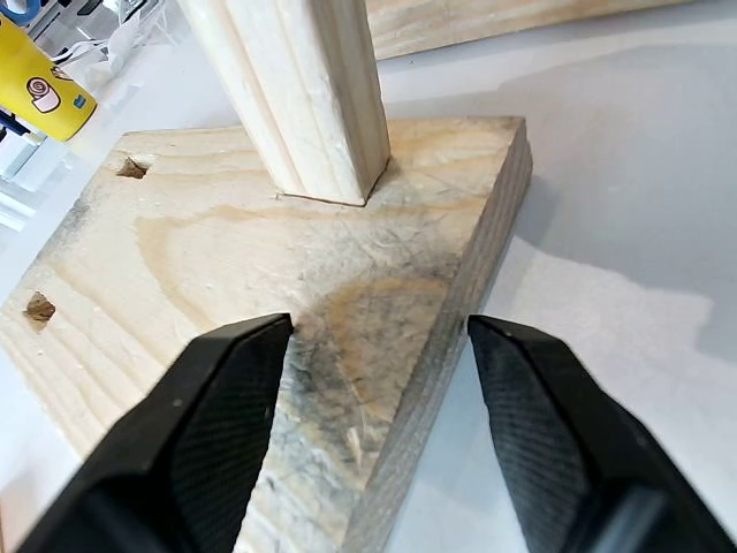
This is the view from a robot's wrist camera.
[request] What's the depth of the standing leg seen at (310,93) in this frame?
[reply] around 9.0 centimetres
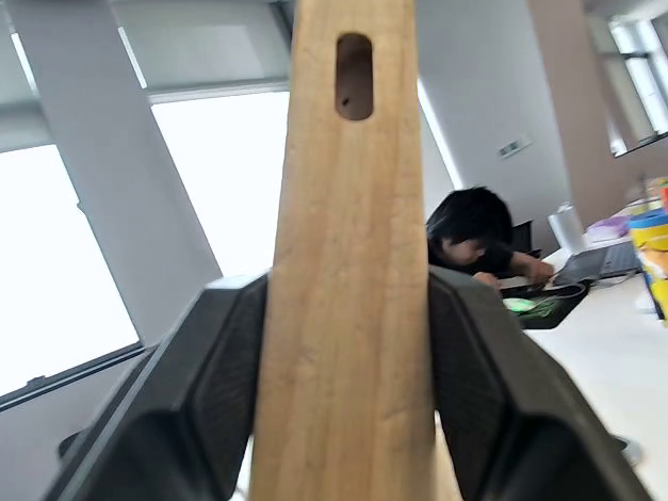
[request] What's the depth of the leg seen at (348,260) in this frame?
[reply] around 7.7 centimetres
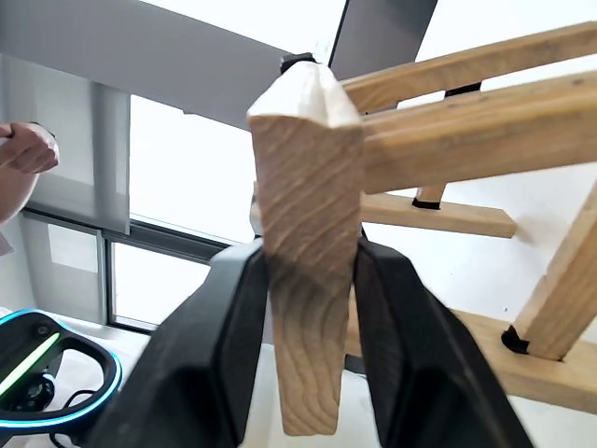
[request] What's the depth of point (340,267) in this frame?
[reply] around 8.7 centimetres
